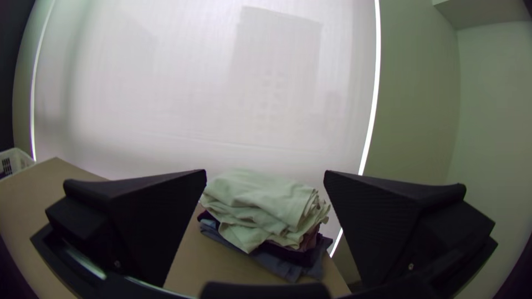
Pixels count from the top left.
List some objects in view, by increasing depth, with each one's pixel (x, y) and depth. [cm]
- folded dark blue cloth: [284, 268]; 32.7 cm
- folded dark blue cloth: [306, 258]; 33.9 cm
- folded beige cloth: [251, 208]; 40.8 cm
- white roller blind: [125, 88]; 56.2 cm

